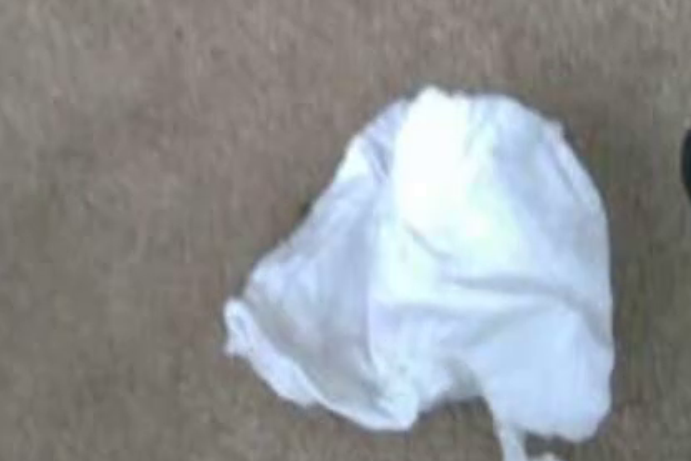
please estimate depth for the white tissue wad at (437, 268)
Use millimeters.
211 mm
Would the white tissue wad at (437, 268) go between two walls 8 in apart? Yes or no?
yes
